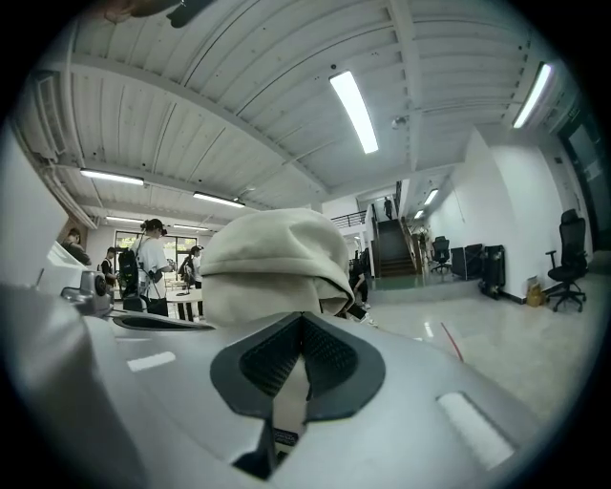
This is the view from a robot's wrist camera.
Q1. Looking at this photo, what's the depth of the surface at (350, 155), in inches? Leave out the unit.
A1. 92.0

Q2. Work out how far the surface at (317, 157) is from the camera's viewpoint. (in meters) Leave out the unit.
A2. 2.354

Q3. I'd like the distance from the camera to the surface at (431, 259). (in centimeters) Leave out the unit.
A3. 335.5

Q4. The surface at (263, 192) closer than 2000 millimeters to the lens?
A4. no

